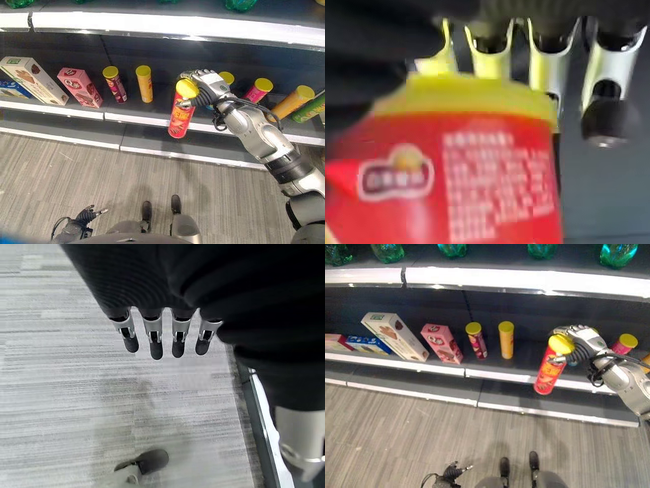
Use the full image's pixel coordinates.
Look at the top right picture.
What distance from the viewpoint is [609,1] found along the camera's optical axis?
72mm

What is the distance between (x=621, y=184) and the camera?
0.46 meters

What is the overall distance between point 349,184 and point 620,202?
0.47 m

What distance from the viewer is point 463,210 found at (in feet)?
0.23

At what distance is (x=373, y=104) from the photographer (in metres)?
0.07

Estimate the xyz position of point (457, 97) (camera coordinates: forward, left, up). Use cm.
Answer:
(7.6, 0.7, 0.5)

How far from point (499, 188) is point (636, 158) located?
1.416ft

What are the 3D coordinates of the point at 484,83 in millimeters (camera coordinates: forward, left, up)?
(79, 0, 9)

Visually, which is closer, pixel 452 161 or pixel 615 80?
pixel 452 161

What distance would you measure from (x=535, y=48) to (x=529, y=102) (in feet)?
0.19

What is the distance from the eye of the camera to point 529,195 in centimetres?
8.0

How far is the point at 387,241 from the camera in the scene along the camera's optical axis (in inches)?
2.72

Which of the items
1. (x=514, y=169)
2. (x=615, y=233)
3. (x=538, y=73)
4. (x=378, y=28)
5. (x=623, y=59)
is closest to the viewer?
(x=378, y=28)

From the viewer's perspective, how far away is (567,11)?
75mm

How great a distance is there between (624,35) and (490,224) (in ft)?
0.23

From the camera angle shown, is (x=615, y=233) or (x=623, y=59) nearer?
(x=623, y=59)

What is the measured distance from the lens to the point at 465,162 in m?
0.07

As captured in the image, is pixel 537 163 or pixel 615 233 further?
pixel 615 233

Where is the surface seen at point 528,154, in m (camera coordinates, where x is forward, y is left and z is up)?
(0.082, -0.011, -0.009)

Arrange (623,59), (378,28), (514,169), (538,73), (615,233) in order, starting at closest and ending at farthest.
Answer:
(378,28) → (514,169) → (623,59) → (538,73) → (615,233)

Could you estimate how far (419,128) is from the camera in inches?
2.90

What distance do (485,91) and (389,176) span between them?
3.0 cm

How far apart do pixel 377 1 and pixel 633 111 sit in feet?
0.30
